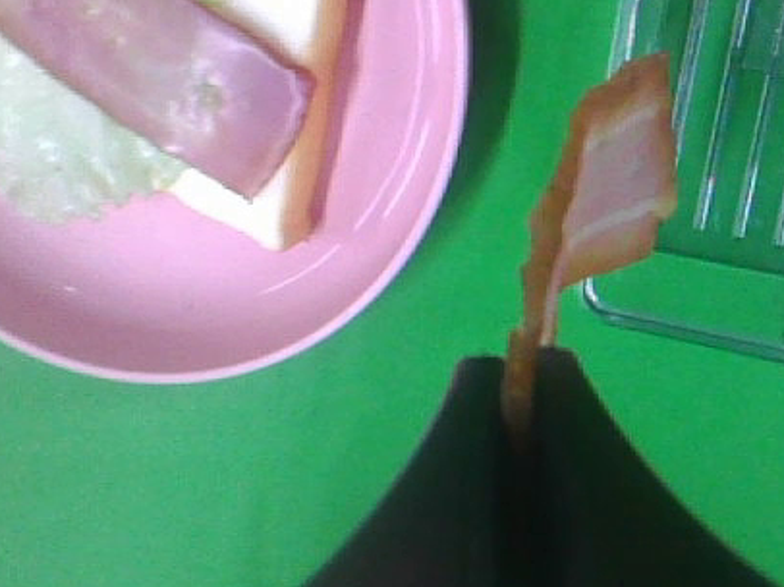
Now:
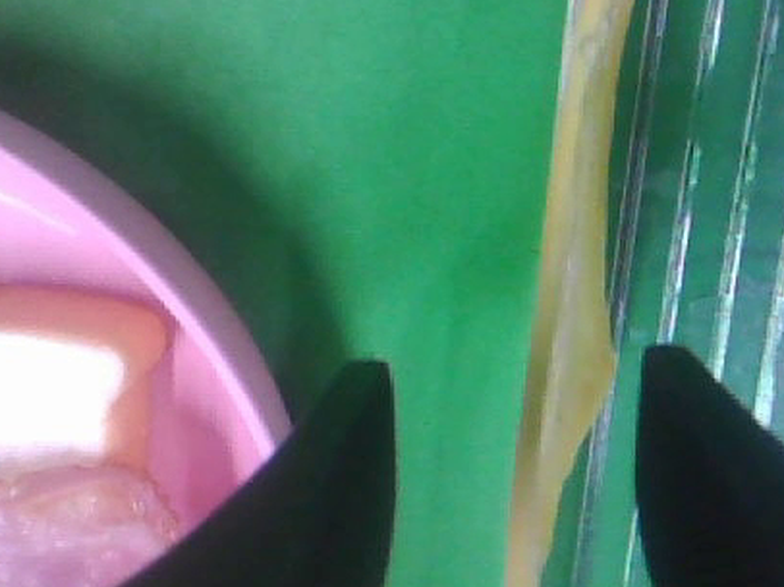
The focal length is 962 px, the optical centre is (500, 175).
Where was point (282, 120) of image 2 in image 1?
out of view
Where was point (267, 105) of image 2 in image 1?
out of view
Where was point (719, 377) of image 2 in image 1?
out of view
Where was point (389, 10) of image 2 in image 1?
out of view
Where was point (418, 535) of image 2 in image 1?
[545, 97]
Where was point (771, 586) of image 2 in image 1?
on the gripper
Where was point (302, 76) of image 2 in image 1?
out of view
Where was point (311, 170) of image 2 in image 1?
out of view
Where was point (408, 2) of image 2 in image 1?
out of view
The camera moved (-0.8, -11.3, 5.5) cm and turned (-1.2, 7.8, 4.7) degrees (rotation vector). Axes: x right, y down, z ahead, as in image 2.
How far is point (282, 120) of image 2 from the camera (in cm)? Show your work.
In image 1: out of view, so can't triangulate
Estimated depth ~ 20.4 cm
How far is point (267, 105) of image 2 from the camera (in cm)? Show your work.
In image 1: out of view, so can't triangulate
Estimated depth ~ 20.3 cm
